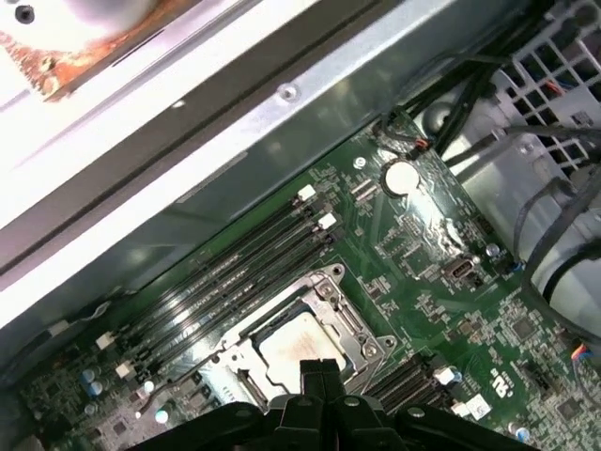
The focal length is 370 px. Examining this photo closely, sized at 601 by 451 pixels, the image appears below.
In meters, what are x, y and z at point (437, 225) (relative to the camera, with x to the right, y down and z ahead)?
(0.088, -0.002, 0.236)

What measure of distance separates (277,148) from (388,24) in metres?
0.074

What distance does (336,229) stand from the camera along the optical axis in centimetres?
23.0

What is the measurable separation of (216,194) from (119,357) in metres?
0.135

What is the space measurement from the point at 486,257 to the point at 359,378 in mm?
111

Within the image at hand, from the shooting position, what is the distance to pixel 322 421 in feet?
0.331

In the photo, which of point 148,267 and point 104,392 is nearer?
point 148,267

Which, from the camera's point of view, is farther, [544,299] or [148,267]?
[544,299]

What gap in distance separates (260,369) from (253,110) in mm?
180

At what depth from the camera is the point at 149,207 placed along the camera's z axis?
8.6 centimetres

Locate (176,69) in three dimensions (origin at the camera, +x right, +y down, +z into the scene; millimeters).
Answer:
(-86, -113, 261)

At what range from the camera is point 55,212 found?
0.084 m

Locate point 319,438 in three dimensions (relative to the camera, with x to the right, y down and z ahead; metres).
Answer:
(0.005, 0.051, 0.091)

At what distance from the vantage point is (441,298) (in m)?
0.235

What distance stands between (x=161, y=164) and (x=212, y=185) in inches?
2.05

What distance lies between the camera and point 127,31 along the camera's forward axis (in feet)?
0.826

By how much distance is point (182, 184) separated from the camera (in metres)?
0.086

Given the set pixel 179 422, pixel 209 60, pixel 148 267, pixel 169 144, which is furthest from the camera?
pixel 209 60

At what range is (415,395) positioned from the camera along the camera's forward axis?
0.751 feet

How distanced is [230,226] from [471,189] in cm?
16.2

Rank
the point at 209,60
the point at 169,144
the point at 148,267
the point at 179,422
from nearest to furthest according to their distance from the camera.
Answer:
the point at 169,144 → the point at 148,267 → the point at 179,422 → the point at 209,60

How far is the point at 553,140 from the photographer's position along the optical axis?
0.232m

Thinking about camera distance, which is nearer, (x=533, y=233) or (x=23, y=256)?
(x=23, y=256)
